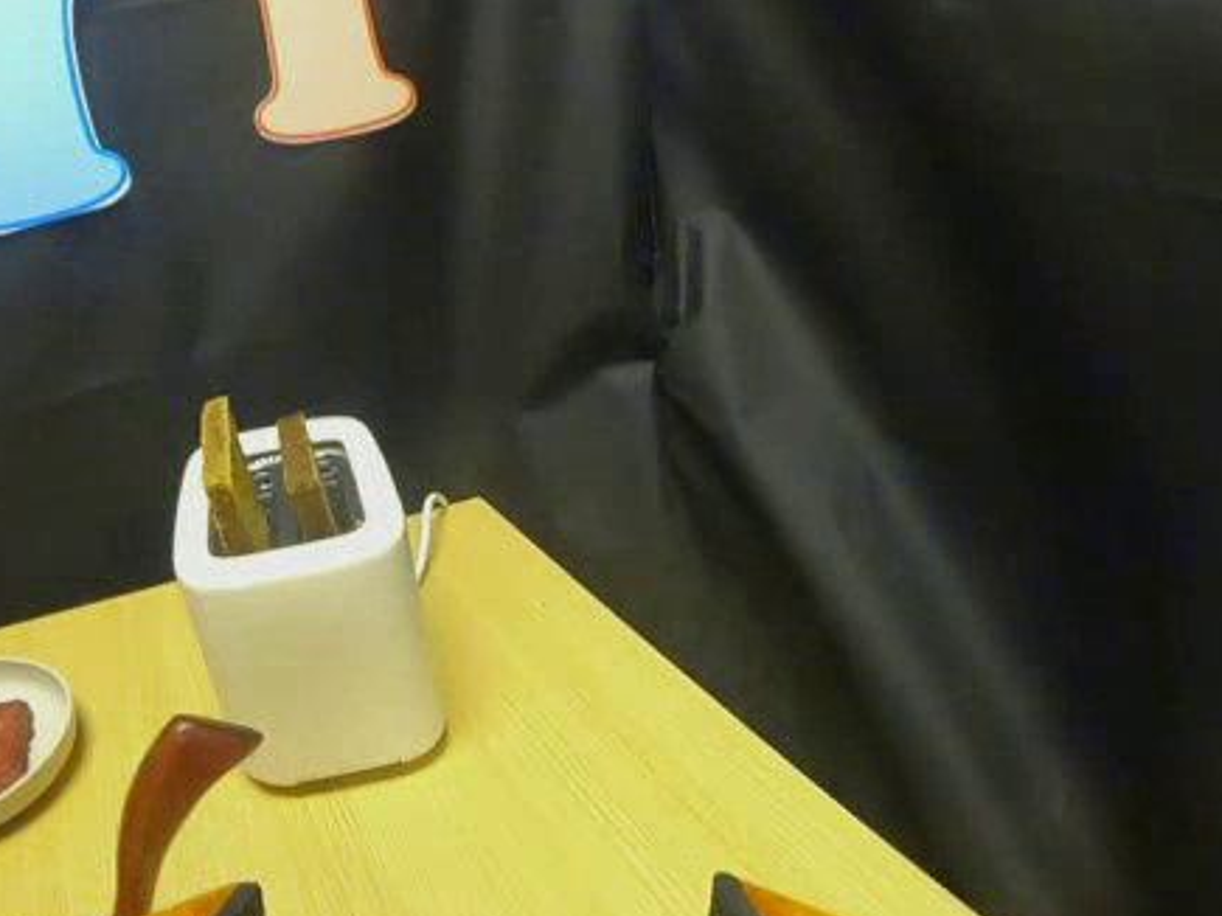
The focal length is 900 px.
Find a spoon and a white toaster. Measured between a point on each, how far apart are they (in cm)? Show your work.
Spoon: pixel (161, 805), depth ≈ 27.6 cm
White toaster: pixel (304, 608), depth ≈ 42.8 cm
Gap across the image ≈ 6.5 cm
Depth gap = 42.8 − 27.6 = 15.2 cm
Total distance = √(gap across the image² + depth gap²) = √(6.5² + 15.2²) = 16.5 cm
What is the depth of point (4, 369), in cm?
69.9
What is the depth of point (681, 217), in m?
0.892
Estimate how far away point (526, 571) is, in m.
0.679
